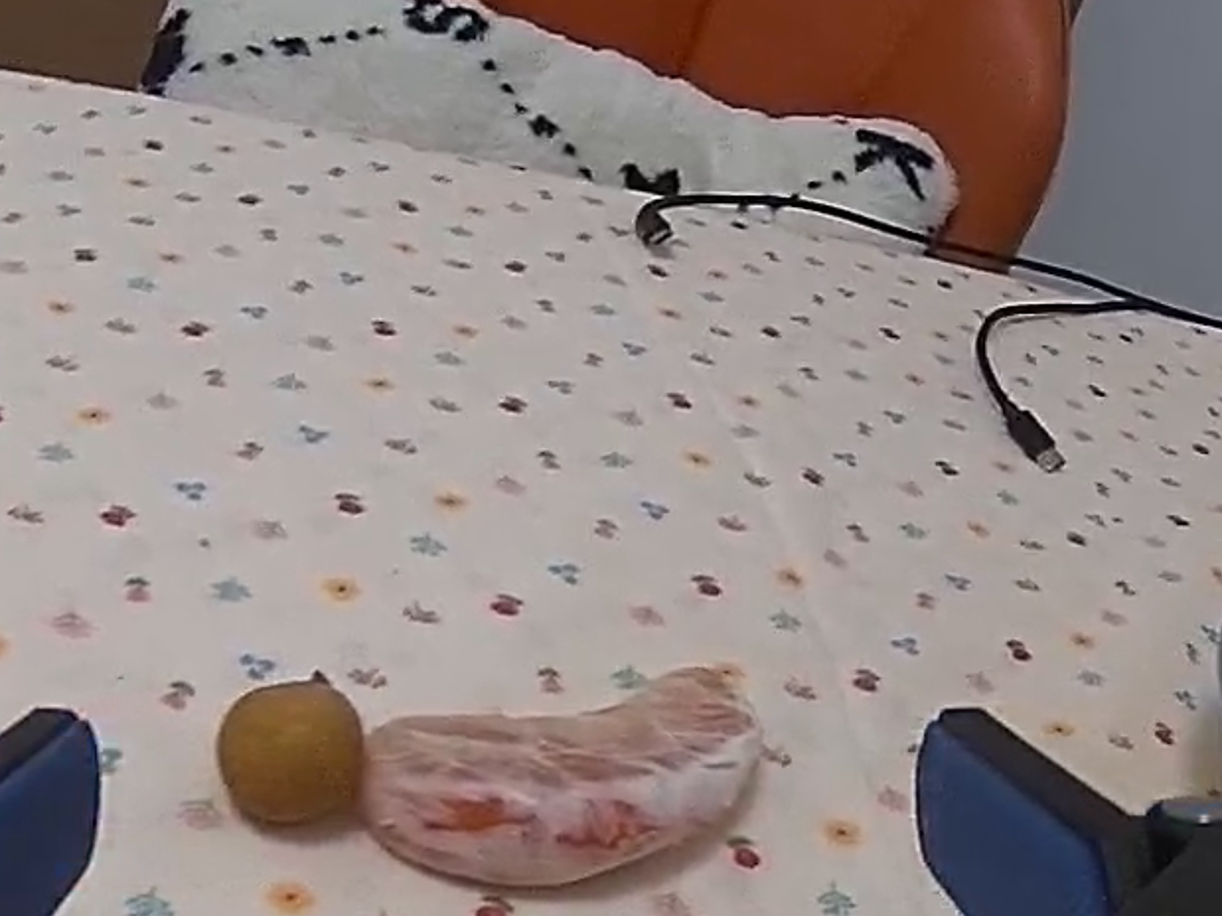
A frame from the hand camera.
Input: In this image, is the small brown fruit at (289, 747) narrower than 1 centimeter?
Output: No.
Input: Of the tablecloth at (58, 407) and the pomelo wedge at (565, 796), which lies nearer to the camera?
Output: The pomelo wedge.
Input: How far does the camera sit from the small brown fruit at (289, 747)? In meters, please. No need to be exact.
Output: Approximately 0.24 meters.
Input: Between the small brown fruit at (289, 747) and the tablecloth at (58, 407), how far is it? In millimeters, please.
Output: Approximately 131 millimeters.
